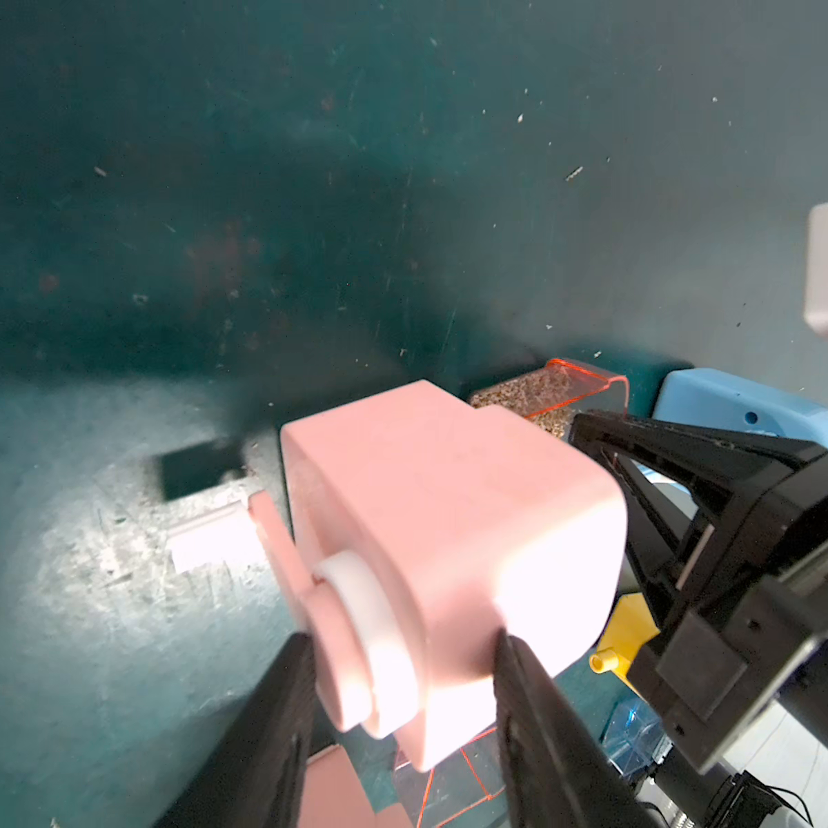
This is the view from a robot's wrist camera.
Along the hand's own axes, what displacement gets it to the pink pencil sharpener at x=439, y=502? 0.6 centimetres to the right, then 2.8 centimetres up, then 1.5 centimetres forward.
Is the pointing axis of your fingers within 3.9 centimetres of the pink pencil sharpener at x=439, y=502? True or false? True.
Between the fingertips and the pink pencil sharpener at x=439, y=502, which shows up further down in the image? The fingertips.
